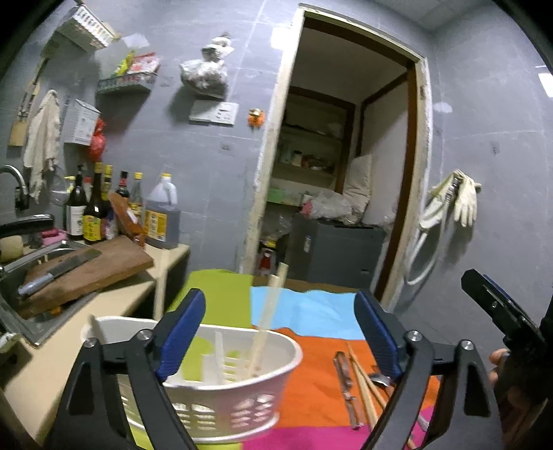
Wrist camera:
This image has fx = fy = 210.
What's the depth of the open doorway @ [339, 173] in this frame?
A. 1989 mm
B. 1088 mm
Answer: A.
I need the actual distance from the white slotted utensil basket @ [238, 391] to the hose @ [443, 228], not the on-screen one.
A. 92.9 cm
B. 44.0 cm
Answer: A.
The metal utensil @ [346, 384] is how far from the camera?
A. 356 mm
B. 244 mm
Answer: B.
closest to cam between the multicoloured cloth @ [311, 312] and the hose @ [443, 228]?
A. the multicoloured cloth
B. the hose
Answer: A.
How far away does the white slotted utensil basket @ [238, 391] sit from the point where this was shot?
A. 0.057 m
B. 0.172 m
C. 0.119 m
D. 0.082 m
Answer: C.
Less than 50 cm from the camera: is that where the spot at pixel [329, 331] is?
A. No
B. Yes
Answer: B.
